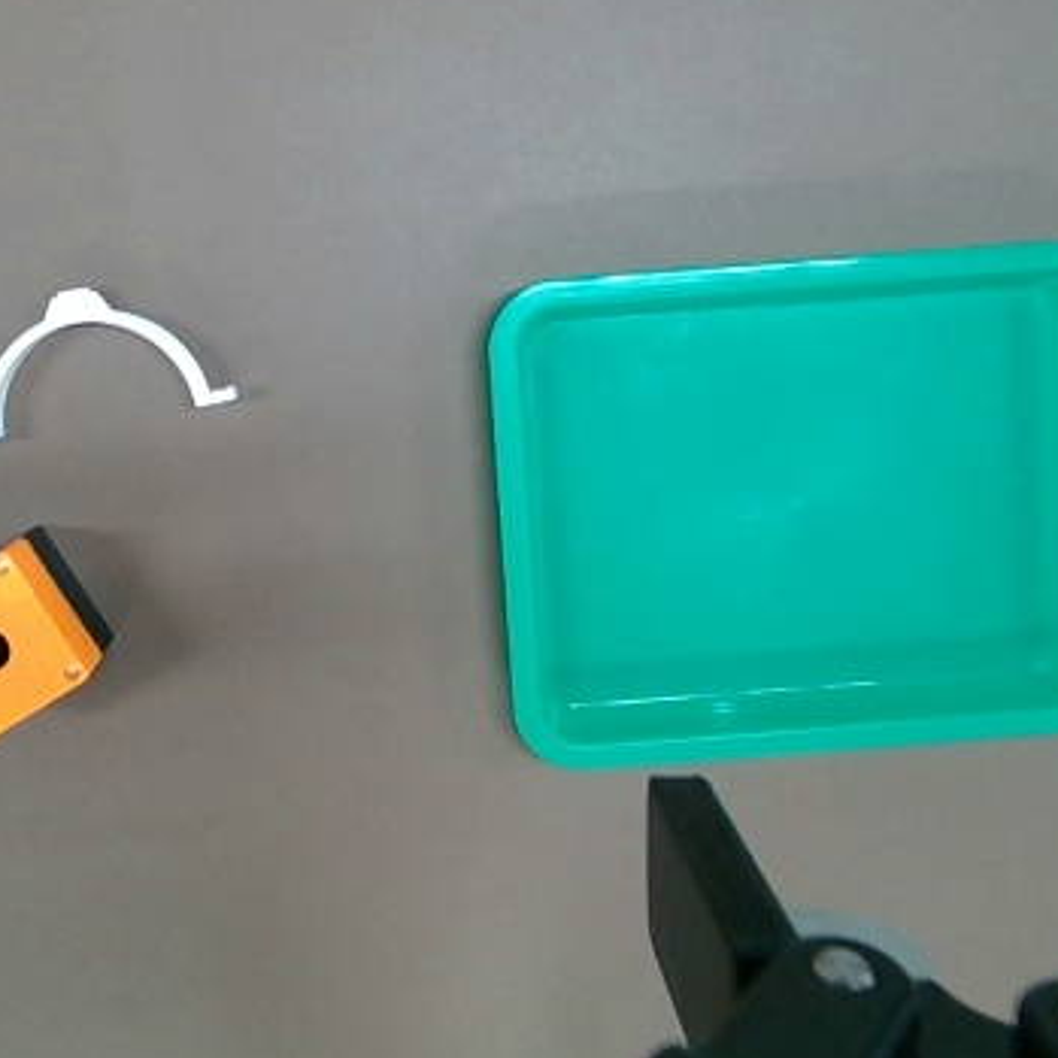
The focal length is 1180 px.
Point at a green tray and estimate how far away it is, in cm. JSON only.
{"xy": [813, 498], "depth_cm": 64.1}
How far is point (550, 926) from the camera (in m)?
0.669
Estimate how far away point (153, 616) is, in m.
0.651
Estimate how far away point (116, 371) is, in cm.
63.7
